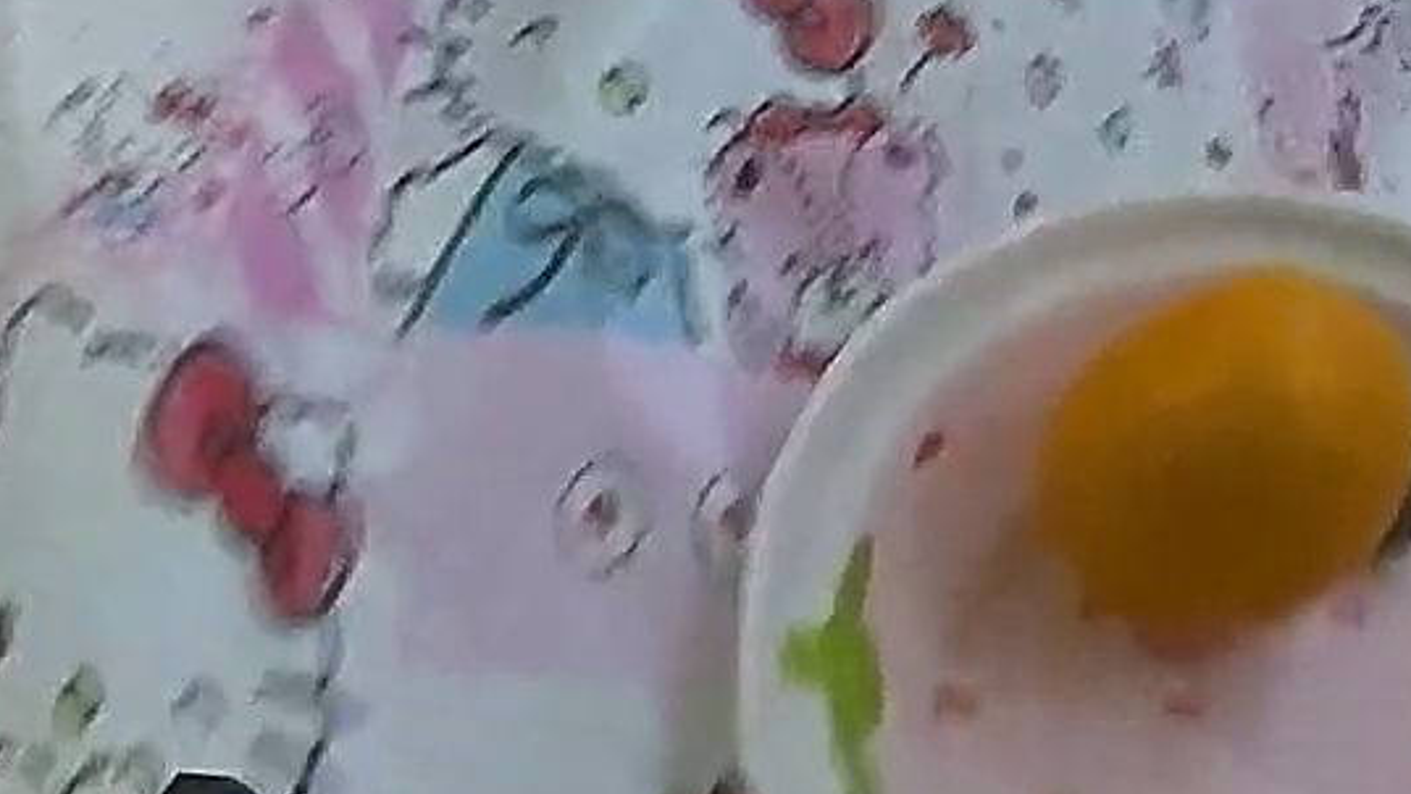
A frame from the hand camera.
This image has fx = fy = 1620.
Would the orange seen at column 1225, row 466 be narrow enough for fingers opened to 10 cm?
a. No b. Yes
b
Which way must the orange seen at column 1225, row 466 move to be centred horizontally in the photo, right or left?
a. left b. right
a
